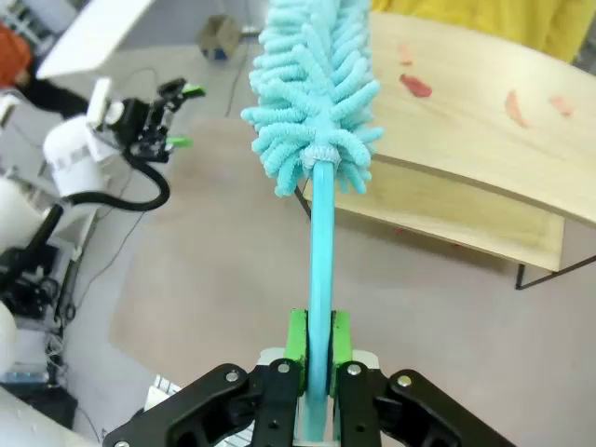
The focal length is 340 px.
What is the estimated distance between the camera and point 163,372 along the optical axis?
28.42 inches

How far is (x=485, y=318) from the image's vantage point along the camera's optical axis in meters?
0.549

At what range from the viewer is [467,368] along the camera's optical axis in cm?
53.6

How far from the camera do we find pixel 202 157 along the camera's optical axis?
2.756 ft

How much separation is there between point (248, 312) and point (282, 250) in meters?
0.147

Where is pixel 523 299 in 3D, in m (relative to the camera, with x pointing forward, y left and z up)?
(0.530, -0.440, -0.124)

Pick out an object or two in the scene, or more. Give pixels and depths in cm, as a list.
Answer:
- duster (316, 103): 13.9 cm
- shelf (466, 140): 26.3 cm

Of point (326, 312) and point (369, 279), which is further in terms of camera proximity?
point (369, 279)

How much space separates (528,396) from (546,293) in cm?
19.9

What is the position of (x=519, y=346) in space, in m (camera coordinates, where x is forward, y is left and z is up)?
(0.510, -0.426, -0.211)

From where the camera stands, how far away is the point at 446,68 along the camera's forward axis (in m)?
0.281

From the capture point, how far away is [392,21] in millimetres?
319

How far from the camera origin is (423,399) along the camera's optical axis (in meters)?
0.088

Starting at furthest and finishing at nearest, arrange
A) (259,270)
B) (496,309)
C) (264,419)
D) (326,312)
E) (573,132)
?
(259,270) > (496,309) > (573,132) > (326,312) > (264,419)

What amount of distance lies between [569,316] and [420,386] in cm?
64.0

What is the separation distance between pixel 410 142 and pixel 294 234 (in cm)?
43.8

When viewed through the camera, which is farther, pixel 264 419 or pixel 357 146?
pixel 357 146

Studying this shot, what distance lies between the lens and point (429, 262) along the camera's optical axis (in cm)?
61.6
